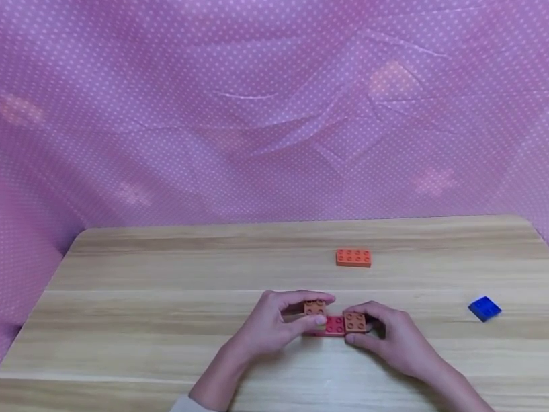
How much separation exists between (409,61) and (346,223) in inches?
15.11

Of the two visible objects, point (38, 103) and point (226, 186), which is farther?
point (226, 186)

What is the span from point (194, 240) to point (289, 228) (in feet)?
0.716

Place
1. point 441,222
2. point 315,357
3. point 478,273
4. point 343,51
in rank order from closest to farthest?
point 343,51, point 315,357, point 478,273, point 441,222

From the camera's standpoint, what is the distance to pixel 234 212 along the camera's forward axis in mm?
730

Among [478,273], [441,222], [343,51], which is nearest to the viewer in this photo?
[343,51]

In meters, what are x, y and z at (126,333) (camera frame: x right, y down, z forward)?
(-0.269, 0.256, 0.588)

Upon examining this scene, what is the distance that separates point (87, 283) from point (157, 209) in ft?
0.717

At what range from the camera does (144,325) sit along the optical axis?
596 mm

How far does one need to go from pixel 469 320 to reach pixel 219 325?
1.391 feet

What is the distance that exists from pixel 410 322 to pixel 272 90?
0.439 m

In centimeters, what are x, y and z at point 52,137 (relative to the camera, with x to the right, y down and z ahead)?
(-39.5, -13.5, 55.7)

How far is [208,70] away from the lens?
45.1 centimetres

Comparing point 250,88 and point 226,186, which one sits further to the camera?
point 226,186

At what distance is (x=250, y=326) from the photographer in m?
0.474

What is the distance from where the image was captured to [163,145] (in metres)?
0.583

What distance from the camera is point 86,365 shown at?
554mm

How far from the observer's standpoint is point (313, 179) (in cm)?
64.9

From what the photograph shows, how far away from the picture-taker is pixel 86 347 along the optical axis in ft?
1.904

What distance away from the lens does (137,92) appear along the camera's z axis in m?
0.507

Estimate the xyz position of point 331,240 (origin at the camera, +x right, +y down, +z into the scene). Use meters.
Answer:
(0.120, 0.081, 0.689)

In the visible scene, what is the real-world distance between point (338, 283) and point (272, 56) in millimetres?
447

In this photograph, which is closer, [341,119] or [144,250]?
[341,119]
